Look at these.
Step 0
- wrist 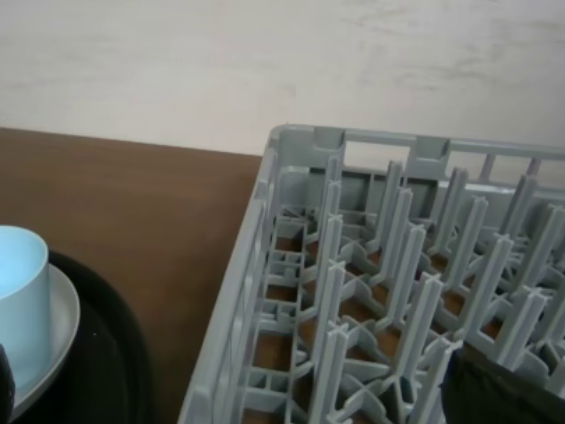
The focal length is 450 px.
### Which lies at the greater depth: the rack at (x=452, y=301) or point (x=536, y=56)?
point (x=536, y=56)

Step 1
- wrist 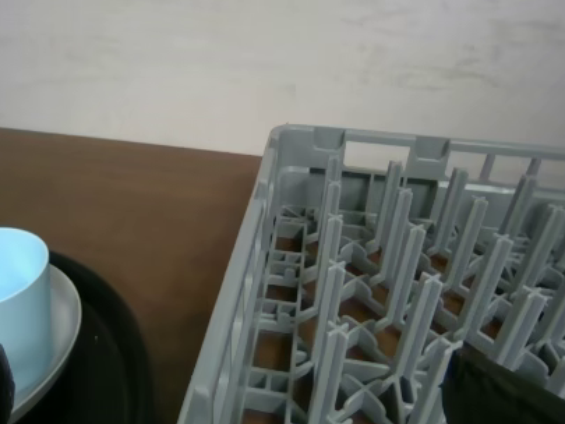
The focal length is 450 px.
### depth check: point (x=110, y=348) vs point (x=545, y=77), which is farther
point (x=545, y=77)

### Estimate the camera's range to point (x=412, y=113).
59cm

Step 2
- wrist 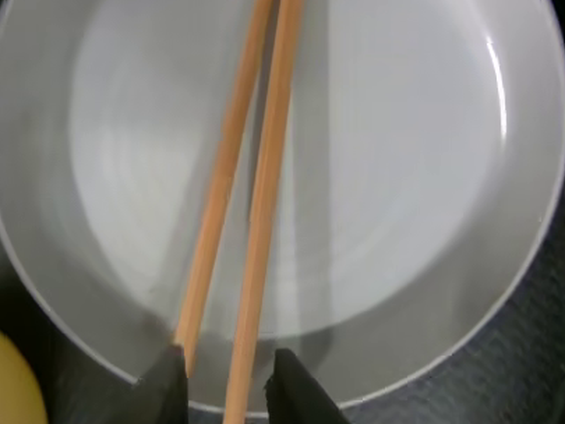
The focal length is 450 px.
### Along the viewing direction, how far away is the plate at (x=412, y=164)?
16cm

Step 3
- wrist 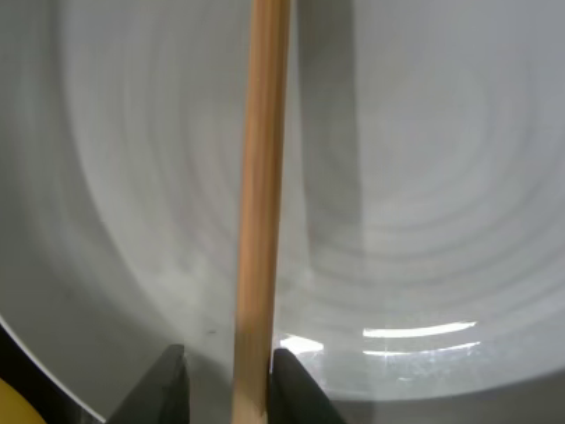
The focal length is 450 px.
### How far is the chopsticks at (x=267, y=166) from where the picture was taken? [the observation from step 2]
16cm

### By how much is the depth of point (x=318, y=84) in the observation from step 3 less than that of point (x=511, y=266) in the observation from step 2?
6cm

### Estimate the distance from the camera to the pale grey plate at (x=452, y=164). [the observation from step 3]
10cm

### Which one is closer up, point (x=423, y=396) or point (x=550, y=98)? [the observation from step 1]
point (x=423, y=396)

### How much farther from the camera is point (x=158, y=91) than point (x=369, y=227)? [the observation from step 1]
15cm

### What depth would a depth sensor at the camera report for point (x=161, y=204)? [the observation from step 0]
50cm

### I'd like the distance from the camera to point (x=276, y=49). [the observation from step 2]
15cm

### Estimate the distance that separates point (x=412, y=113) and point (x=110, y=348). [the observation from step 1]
45cm

